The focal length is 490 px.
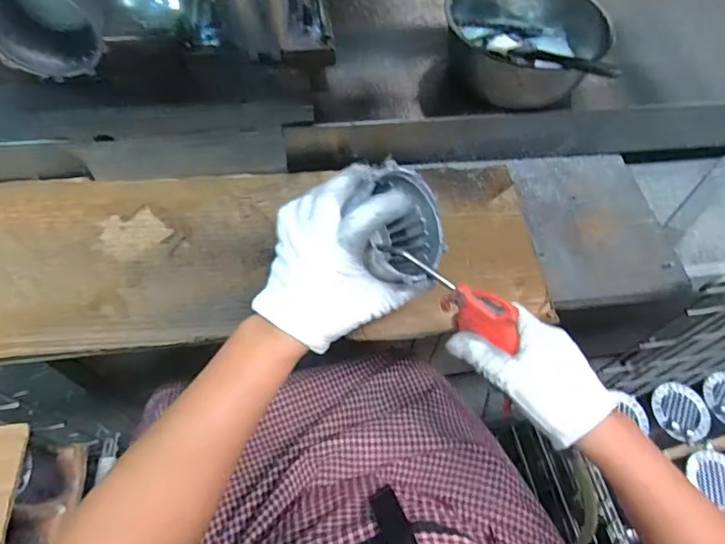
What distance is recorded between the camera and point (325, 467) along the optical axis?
53.3 cm

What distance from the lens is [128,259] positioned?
50.2cm

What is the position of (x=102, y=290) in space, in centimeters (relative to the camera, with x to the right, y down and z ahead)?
(-25.1, 1.8, 48.0)

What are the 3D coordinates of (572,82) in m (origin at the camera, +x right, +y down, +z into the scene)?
(0.239, -0.215, 0.536)

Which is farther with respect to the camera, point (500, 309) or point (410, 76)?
point (410, 76)

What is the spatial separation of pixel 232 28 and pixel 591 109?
16.90 inches

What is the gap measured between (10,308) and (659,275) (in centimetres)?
65.9

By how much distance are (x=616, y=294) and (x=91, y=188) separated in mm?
583

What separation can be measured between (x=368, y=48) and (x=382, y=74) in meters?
0.051

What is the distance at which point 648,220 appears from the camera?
22.01 inches

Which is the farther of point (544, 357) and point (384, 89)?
point (384, 89)

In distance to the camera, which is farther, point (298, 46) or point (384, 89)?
point (384, 89)

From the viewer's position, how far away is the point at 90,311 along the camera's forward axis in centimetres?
46.8

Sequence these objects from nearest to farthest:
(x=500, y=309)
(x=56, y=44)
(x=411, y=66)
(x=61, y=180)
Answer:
(x=500, y=309) < (x=56, y=44) < (x=61, y=180) < (x=411, y=66)

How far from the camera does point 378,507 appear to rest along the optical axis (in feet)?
1.480

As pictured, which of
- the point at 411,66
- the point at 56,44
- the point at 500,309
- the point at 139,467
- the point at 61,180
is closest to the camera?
the point at 139,467

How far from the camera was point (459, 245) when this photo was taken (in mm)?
526

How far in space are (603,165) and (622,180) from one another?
0.034 meters

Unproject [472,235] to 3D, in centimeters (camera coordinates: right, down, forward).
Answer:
(12.2, -4.0, 53.1)

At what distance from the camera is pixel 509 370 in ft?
1.231

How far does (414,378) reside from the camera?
64.8 centimetres

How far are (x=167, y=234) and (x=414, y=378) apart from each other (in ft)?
1.161

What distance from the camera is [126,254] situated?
0.506 meters
